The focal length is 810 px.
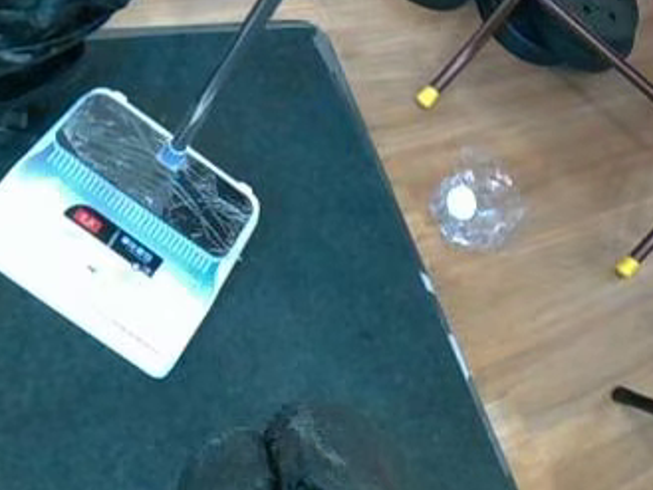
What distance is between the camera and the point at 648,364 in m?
1.203

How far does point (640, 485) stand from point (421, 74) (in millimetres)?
646

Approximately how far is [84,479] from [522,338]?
625 millimetres

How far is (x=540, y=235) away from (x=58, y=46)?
731mm

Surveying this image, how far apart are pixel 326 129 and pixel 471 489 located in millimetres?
486

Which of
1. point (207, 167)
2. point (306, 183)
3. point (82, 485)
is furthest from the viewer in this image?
point (306, 183)

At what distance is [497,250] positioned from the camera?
1144mm

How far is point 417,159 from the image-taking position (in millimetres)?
1136

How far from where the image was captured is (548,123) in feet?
4.285

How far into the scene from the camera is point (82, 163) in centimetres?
79.8

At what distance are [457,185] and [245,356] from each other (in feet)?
1.413

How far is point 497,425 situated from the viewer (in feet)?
3.368

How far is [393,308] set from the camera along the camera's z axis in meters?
1.006

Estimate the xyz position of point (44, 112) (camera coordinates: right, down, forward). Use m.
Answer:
(-0.312, -0.148, 0.869)

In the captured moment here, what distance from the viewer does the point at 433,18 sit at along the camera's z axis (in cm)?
127.5

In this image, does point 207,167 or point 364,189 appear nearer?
point 207,167

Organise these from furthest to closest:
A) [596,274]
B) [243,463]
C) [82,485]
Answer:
1. [596,274]
2. [82,485]
3. [243,463]

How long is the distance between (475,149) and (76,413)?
0.705m

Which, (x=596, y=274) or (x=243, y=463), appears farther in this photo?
(x=596, y=274)

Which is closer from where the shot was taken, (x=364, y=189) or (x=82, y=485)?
(x=82, y=485)

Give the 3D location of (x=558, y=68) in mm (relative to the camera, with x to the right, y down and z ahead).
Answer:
(369, -282, 1373)

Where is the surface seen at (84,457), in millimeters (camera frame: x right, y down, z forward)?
(-236, 207, 745)

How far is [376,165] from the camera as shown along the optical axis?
42.68 inches
